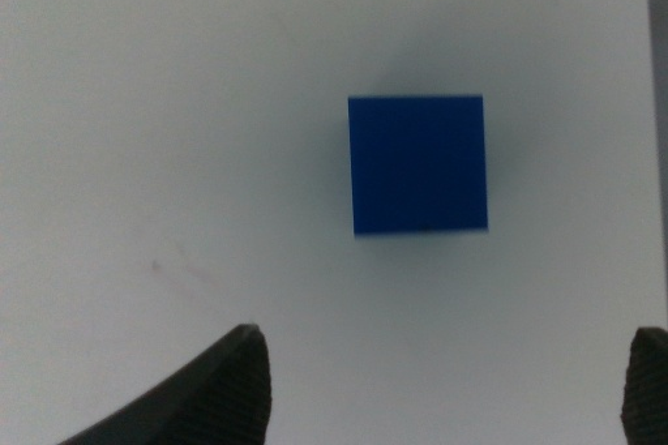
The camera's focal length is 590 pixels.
Before the grasp: does the blue cube fit within a 11 centimeters grip aperture?
Yes.
The blue cube — depth? Answer in a sentence.
That's 22.0 centimeters.
